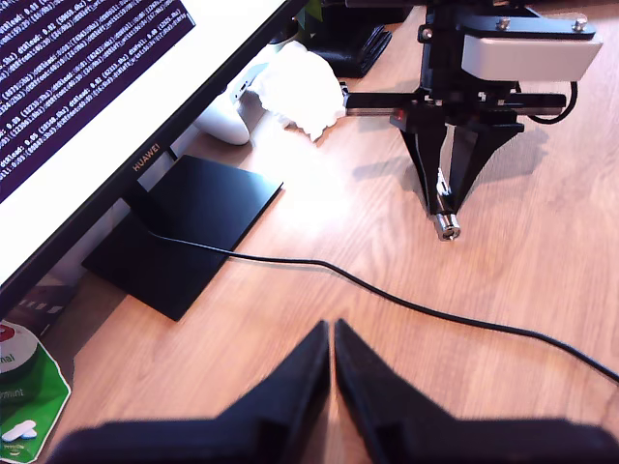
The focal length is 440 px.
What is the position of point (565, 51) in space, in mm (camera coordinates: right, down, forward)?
(132, -103, 237)

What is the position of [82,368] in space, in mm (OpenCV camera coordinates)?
(-227, 122, 420)

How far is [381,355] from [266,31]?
34.8 cm

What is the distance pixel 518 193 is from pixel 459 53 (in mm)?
136

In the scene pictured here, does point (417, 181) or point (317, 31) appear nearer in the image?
point (417, 181)

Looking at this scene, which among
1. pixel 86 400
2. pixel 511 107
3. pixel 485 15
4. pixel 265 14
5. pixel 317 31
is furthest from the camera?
pixel 317 31

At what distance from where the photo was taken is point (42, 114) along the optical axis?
0.320 metres

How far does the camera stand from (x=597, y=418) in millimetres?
255

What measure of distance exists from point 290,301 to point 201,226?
157mm

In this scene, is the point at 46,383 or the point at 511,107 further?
the point at 46,383

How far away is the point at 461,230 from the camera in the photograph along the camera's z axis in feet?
1.203

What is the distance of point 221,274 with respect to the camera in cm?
43.4

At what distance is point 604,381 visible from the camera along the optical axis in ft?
0.870

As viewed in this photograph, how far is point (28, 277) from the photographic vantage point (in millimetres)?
336

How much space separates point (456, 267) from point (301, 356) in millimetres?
266

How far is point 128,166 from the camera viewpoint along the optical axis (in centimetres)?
37.5

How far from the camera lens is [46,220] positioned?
0.337 meters

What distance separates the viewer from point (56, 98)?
12.78 inches

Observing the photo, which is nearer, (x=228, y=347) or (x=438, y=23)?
(x=438, y=23)

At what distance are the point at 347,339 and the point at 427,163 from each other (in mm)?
253

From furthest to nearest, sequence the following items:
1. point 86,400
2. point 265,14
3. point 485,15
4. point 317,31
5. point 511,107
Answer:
point 317,31 → point 265,14 → point 86,400 → point 511,107 → point 485,15

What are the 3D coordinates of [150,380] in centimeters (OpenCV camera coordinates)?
(-14.8, 12.2, 38.3)

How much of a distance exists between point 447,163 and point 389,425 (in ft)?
1.258
